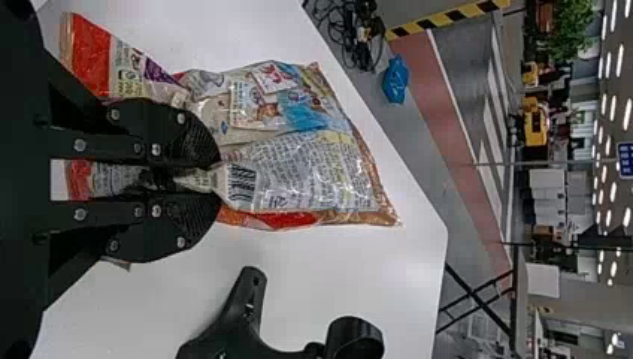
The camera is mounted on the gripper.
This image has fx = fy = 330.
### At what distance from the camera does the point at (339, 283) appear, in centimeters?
Maybe 58.1 centimeters.

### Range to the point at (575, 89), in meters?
8.074 meters.

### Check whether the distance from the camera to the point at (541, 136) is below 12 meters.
yes

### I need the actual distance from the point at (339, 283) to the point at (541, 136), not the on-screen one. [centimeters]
Straight line: 849.4 centimeters.

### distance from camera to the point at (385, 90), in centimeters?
I'd say 230.6 centimeters.

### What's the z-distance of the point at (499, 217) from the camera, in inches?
Close to 227.1 inches.

